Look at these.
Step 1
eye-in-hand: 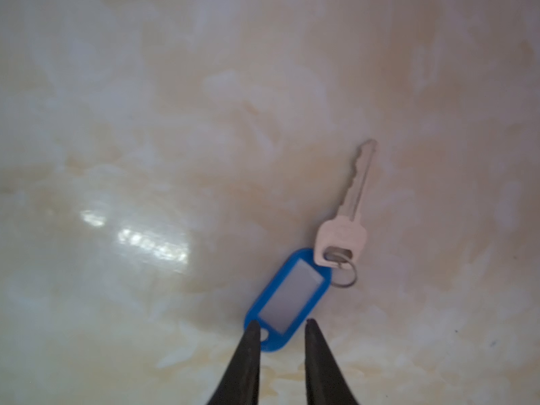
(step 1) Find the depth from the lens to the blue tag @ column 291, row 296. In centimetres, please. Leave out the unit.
10.3
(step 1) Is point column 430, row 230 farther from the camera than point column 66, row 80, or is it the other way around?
point column 430, row 230
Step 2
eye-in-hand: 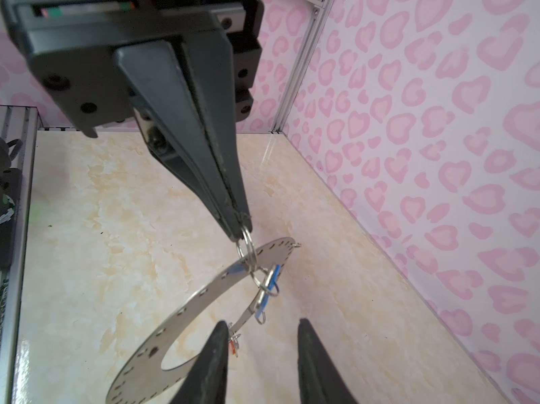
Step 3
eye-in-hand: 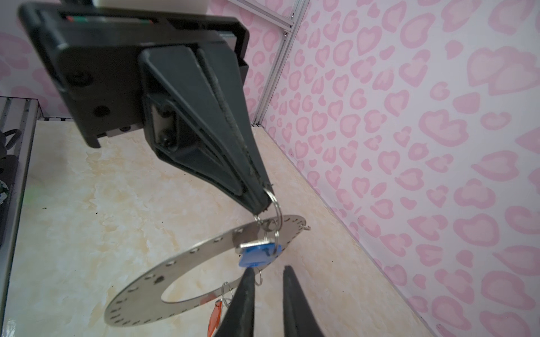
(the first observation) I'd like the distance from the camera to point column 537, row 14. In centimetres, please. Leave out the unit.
8.6
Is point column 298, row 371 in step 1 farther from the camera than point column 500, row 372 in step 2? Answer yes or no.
No.
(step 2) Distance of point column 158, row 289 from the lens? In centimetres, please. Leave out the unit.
36.5
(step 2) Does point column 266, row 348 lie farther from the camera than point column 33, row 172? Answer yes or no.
No.
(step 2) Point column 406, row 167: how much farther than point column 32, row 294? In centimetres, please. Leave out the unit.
28.0
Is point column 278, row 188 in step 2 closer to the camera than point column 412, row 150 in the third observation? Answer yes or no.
No.
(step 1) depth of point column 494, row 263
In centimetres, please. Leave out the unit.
11.4
